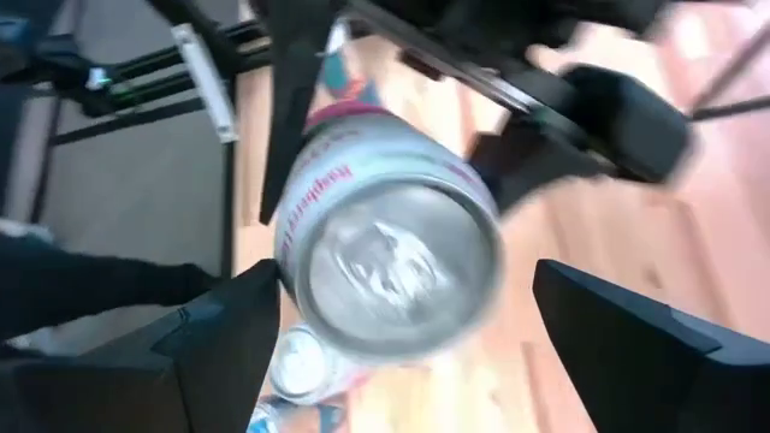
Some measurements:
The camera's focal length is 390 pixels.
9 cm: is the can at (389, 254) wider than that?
Nope

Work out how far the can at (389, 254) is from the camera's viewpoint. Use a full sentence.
The depth of the can at (389, 254) is 95 mm.

